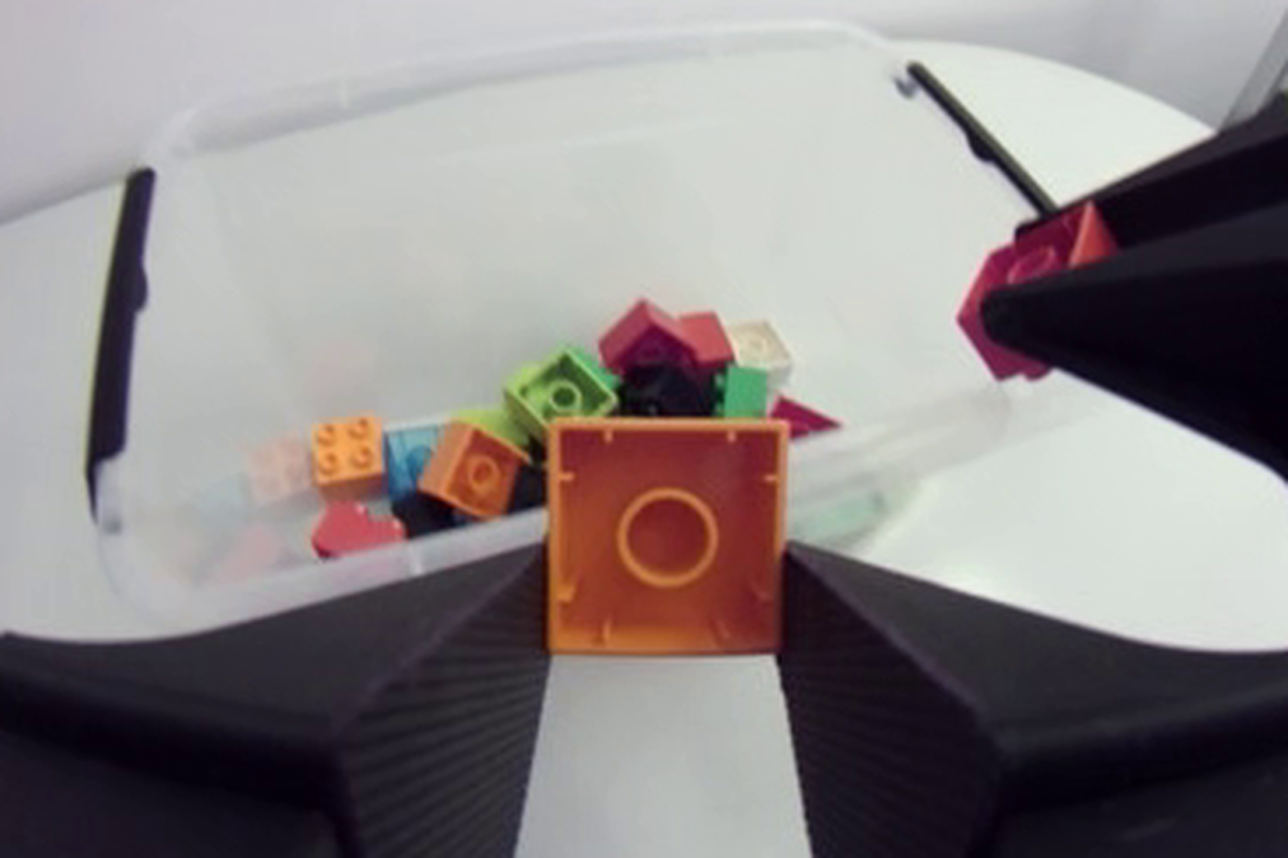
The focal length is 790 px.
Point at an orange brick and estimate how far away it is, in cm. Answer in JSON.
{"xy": [663, 481], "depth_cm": 10.6}
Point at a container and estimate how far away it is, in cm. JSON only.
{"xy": [421, 218], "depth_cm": 28.0}
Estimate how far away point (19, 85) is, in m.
0.37
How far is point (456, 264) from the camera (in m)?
0.30
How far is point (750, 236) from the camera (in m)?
0.36
